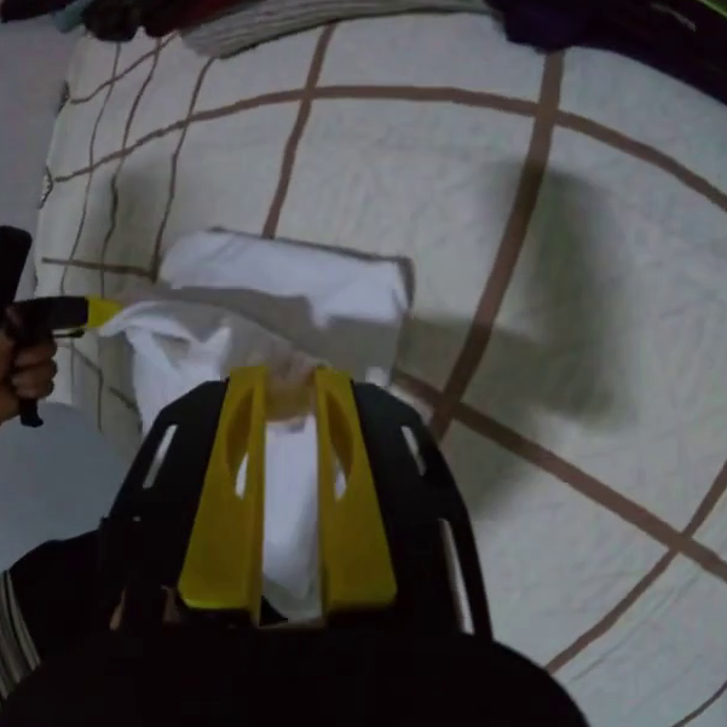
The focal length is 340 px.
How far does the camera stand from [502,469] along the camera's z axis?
0.270 m

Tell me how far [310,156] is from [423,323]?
0.660 feet

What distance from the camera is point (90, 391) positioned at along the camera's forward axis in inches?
27.61

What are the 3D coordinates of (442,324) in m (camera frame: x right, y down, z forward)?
(0.065, -0.033, 0.282)

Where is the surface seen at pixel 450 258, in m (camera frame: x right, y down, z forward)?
(0.072, -0.086, 0.271)

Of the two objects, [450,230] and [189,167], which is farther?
[189,167]

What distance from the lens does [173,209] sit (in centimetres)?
44.6

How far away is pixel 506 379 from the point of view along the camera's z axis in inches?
10.31

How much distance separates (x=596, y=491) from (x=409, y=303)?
0.723 feet

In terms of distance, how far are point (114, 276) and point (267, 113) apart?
0.469 m

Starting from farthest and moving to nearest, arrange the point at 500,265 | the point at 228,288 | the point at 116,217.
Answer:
1. the point at 116,217
2. the point at 228,288
3. the point at 500,265

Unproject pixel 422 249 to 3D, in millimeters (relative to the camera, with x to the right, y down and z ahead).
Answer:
(51, -95, 279)

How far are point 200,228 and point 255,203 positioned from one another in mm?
119

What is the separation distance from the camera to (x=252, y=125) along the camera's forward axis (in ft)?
1.132

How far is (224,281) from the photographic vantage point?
0.364 m

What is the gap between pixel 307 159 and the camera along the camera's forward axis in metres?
0.312

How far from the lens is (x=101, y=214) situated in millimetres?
580

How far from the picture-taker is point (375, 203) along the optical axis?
11.36 inches

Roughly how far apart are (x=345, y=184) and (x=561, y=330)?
220mm

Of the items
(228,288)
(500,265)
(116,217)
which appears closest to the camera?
(500,265)

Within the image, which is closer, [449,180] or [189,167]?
[449,180]

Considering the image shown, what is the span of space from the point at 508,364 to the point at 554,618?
0.257 metres
